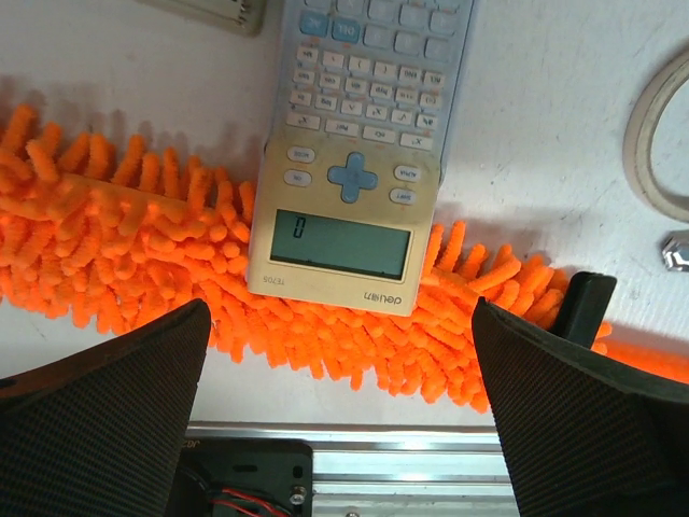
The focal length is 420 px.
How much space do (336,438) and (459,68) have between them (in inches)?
9.31

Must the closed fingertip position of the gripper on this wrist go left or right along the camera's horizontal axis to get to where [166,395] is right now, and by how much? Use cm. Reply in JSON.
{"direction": "left", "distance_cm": 4.7}

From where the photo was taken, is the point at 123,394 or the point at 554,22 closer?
the point at 123,394

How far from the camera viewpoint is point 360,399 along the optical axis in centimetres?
27.4

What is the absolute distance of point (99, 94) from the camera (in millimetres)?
200

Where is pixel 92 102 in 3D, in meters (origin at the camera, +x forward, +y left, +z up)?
(0.202, 0.122, 0.075)

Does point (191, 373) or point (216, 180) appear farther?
point (216, 180)

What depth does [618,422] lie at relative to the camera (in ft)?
0.219

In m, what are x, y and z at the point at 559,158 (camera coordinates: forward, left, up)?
(0.217, -0.111, 0.051)

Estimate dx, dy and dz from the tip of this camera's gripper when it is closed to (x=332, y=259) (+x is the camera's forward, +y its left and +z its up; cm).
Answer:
(4.1, 0.4, 1.7)

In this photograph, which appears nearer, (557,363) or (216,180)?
(557,363)

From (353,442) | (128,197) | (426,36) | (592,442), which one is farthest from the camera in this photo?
(353,442)

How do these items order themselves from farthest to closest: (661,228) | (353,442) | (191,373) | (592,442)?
(353,442)
(661,228)
(191,373)
(592,442)

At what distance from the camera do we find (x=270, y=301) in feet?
0.671

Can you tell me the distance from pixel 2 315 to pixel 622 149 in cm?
35.6

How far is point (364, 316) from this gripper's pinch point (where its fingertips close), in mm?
63

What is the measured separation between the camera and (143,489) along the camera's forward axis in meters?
0.103

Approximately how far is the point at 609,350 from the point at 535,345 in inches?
7.10

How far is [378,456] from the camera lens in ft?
0.962

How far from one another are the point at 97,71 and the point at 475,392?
0.244m

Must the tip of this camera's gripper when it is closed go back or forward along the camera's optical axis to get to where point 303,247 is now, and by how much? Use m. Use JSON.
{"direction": "forward", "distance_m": 0.039}

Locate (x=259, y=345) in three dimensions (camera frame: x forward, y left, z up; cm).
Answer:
(21.8, 4.4, -4.5)

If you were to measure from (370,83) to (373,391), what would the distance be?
185 millimetres

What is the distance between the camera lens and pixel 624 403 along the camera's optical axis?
65mm

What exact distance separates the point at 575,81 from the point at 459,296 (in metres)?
0.119

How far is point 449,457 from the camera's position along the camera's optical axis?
0.295 meters

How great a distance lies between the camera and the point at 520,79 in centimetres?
20.2
